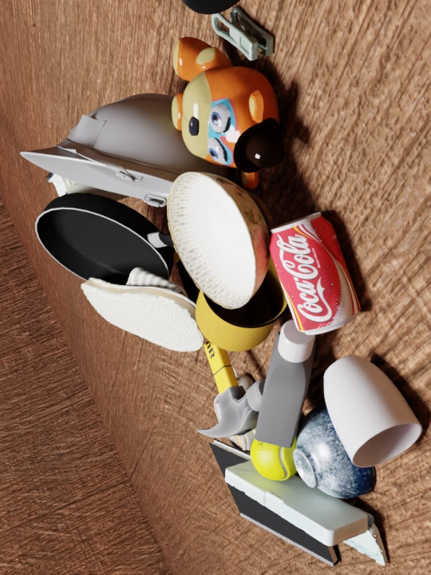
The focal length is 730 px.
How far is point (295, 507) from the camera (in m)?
0.861
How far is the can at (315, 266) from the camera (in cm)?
69.3
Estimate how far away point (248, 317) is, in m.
0.800
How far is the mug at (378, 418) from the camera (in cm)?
70.6
